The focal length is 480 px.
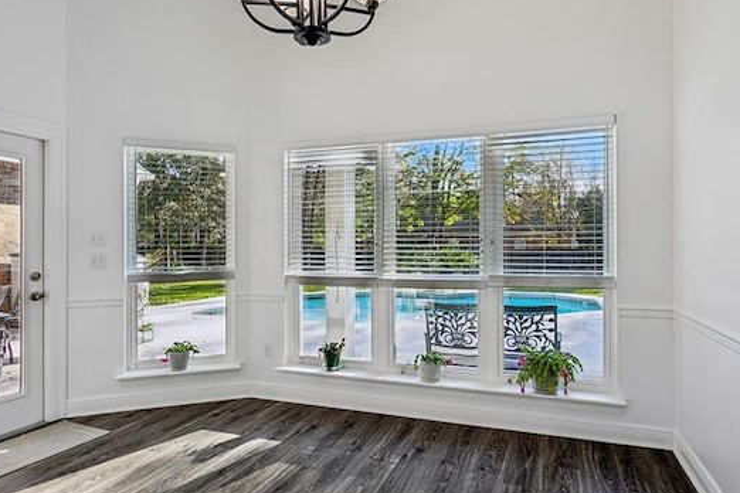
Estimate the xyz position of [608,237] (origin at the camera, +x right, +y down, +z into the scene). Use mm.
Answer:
(1583, -62, 3082)

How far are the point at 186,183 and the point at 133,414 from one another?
181 cm

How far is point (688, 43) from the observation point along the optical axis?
8.49ft

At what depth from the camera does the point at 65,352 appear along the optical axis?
363 centimetres

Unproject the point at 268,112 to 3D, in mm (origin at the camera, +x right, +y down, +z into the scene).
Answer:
(-844, -1125, 4005)

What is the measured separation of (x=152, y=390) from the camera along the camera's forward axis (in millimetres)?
3846

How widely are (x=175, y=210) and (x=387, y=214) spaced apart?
172cm

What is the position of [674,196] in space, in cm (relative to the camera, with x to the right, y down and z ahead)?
(189, -31, 287)

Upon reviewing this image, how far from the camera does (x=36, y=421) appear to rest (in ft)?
11.4

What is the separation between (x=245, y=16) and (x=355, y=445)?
3.44 metres

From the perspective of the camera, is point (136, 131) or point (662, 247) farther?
point (136, 131)

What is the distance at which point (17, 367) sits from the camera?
3.40m

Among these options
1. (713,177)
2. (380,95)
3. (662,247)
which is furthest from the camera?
(380,95)

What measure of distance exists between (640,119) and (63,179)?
4.03 metres

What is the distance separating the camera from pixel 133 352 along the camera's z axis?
387 cm

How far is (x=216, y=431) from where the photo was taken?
333 centimetres

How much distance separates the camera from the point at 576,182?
124 inches

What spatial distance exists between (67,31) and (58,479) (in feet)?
9.99

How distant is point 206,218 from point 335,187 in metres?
1.10

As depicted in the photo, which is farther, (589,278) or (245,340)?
(245,340)

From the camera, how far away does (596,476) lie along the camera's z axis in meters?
2.61

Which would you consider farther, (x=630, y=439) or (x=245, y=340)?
(x=245, y=340)

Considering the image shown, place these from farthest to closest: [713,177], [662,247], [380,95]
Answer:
[380,95]
[662,247]
[713,177]
